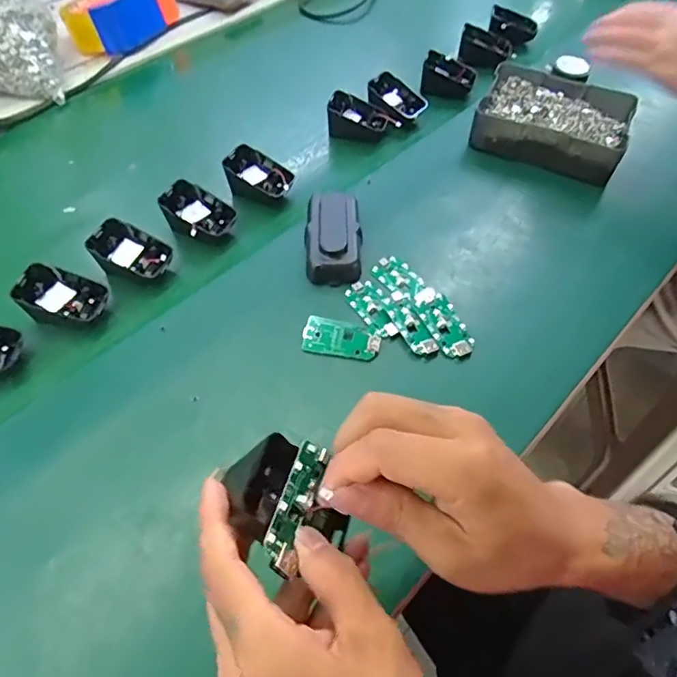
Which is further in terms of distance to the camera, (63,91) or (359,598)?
(63,91)

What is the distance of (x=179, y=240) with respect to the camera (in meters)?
0.547

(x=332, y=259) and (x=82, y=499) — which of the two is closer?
(x=82, y=499)

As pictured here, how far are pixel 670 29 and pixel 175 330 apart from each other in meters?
0.533

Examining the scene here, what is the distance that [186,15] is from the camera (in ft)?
2.718

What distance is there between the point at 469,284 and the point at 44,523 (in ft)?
1.288

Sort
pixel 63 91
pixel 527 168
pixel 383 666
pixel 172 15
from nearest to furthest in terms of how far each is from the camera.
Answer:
1. pixel 383 666
2. pixel 527 168
3. pixel 63 91
4. pixel 172 15

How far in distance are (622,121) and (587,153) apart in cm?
10.5

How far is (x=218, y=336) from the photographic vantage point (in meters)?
0.468

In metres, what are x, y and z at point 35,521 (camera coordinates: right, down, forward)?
(-0.208, 0.125, 0.375)

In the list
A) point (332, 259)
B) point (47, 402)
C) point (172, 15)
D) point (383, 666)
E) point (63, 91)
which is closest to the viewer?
point (383, 666)

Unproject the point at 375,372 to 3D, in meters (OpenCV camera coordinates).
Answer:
(0.030, 0.028, 0.445)

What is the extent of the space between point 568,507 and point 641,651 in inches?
3.45

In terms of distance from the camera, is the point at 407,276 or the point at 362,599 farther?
the point at 407,276

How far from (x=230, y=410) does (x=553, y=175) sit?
0.442 m

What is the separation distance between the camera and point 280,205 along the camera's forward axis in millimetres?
580

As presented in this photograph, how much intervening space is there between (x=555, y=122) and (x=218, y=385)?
1.587ft

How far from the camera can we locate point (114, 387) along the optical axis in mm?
441

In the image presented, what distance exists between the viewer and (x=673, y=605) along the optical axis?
0.942 ft

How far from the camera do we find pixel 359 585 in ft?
0.770

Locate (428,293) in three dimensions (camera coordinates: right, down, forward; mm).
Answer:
(81, -41, 489)

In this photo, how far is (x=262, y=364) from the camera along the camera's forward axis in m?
0.449

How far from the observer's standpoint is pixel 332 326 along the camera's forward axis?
1.521 feet
